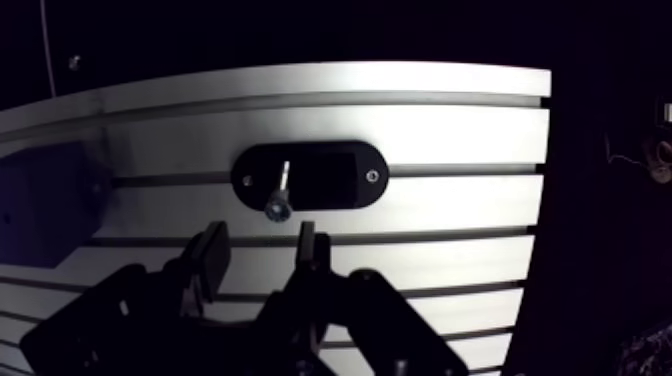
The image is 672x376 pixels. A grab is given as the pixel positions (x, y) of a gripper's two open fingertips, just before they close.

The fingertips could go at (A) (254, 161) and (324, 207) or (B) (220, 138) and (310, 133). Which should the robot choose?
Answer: A

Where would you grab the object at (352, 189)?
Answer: [[355, 129], [356, 214]]

